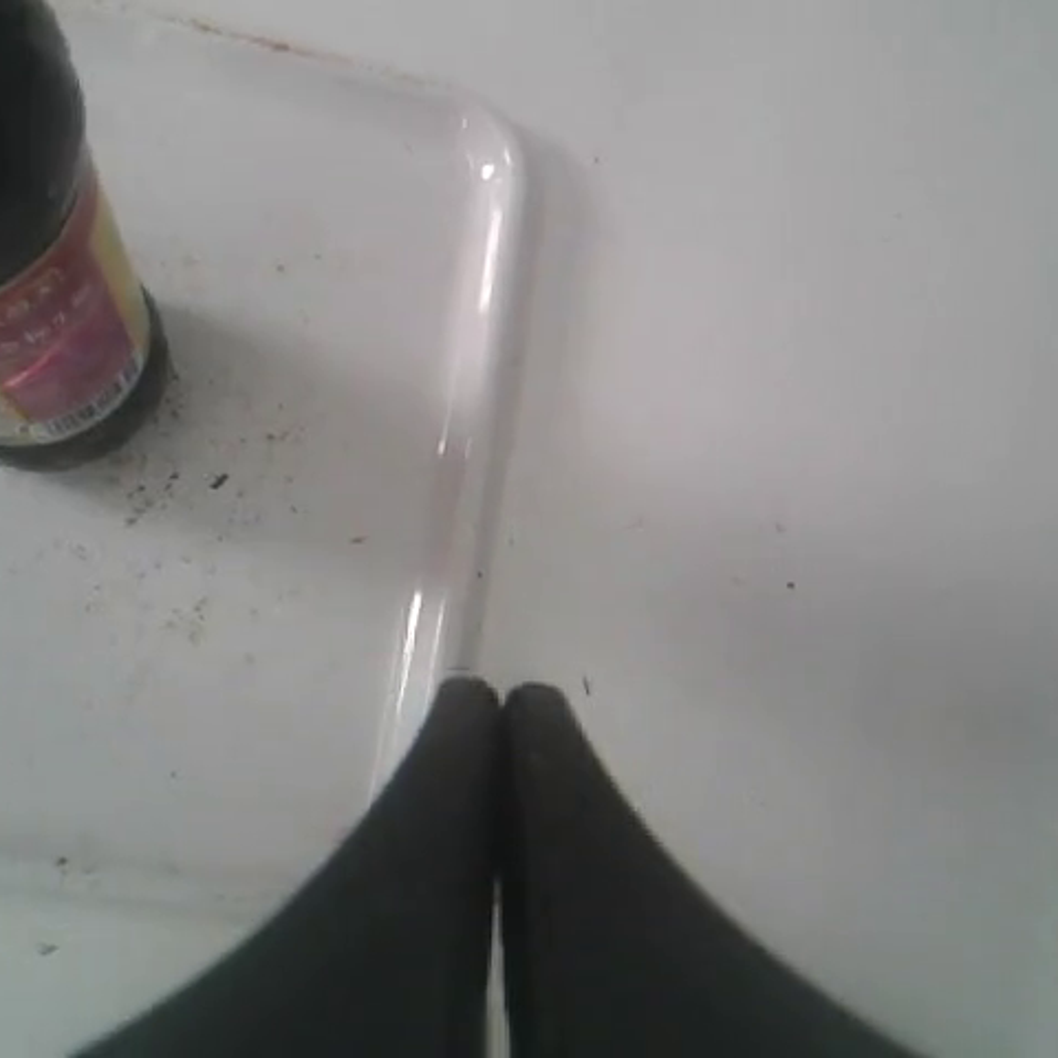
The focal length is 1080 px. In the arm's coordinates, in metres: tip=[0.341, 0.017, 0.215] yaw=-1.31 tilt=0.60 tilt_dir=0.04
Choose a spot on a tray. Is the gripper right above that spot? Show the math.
Tray: at (120, 684)
Spot straight below the gripper: (376, 747)
Error right in the image ≈ -0.074 m
Error up in the image ≈ 0.018 m
Image right, in the arm's axes = (cos(yaw), sin(yaw)) = (cos(-1.31), sin(-1.31)) = (0.258, -0.966)
Image up, in the arm's axes = (-sin(yaw), cos(yaw)) = (0.966, 0.258)
Move = error right × image right + error up × image up = -0.074 × (0.258, -0.966) + 0.018 × (0.966, 0.258) = (-0.002, 0.076) m
New position = tip + move = (0.341, 0.017) + (-0.002, 0.076) = (0.339, 0.093) m
Distance to move = √((-0.002)² + 0.076²) = 0.076 m
Lined up (within 0.02 m)? 0.076 ≥ 0.02, so no
